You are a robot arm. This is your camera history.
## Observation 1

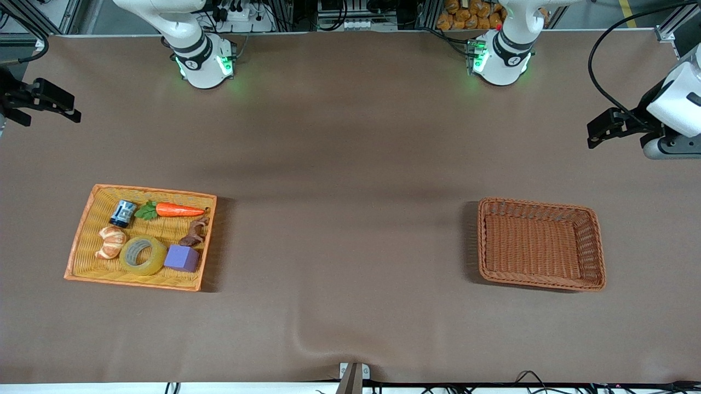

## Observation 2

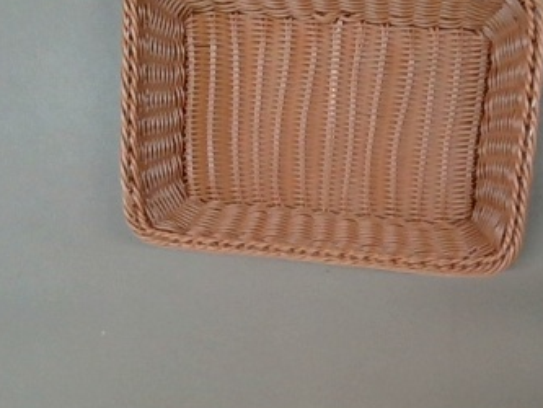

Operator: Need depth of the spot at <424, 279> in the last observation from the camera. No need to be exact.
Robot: The spot at <424, 279> in the last observation has a depth from the camera of 587 millimeters.
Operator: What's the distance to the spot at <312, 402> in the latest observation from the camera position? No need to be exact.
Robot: The camera depth at the spot at <312, 402> in the latest observation is 621 millimeters.
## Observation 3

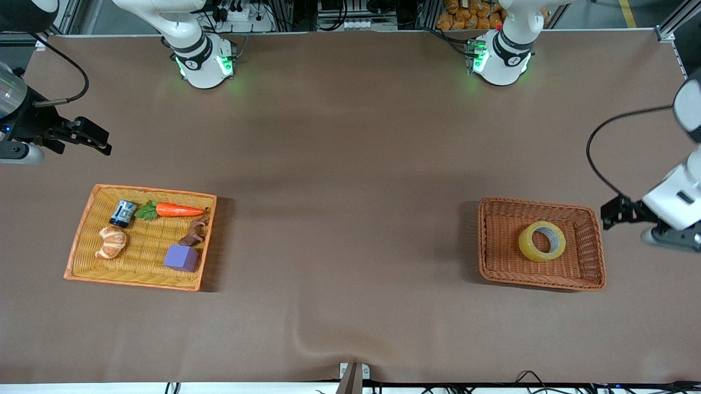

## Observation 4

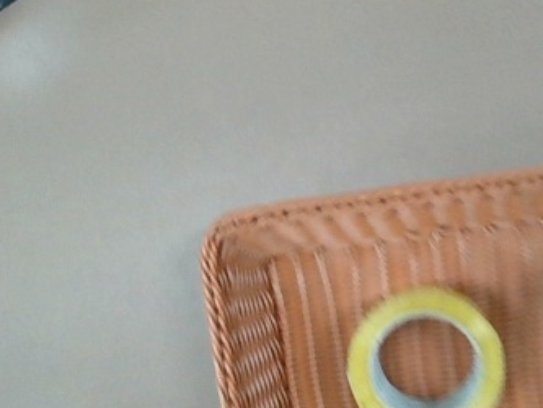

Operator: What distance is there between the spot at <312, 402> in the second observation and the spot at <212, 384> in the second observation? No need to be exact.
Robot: Measured point to point, the spot at <312, 402> in the second observation and the spot at <212, 384> in the second observation are 102 millimeters apart.
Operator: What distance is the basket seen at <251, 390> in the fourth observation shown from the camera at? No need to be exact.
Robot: The basket seen at <251, 390> in the fourth observation shown appears at a camera distance of 488 millimeters.
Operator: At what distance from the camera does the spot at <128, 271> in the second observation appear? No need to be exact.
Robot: Along the camera's viewing axis, the spot at <128, 271> in the second observation is 641 millimeters out.
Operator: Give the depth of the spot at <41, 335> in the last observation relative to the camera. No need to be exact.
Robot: From where the picture was taken, the spot at <41, 335> in the last observation is about 584 millimeters away.
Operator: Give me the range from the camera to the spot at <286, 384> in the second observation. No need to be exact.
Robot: The picture puts the spot at <286, 384> in the second observation at a depth of 624 millimeters.
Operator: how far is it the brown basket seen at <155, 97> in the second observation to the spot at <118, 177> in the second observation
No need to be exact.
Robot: The straight-line distance between the brown basket seen at <155, 97> in the second observation and the spot at <118, 177> in the second observation is 96 millimeters.
